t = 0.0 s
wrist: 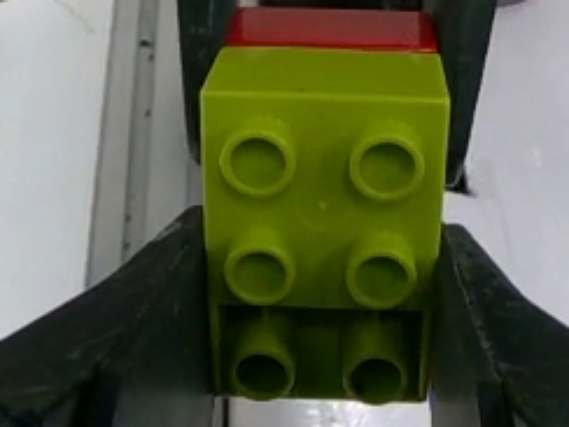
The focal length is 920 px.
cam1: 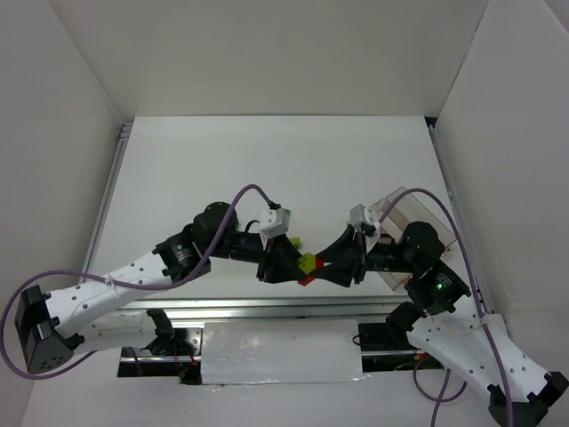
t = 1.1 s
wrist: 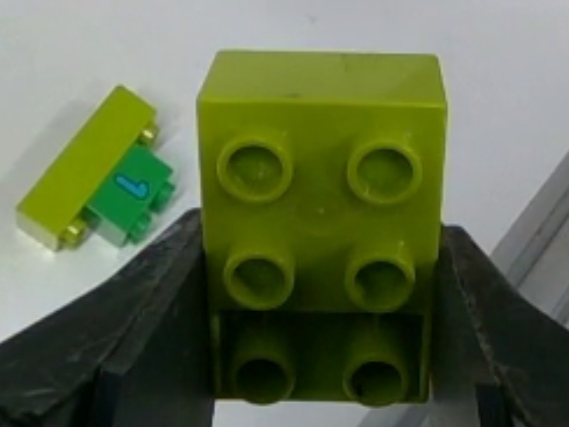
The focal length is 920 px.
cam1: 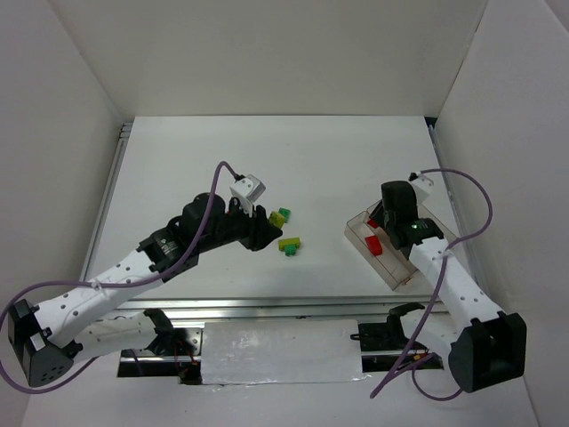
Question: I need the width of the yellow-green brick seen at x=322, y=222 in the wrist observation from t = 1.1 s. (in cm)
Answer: It measures about 3.2 cm.

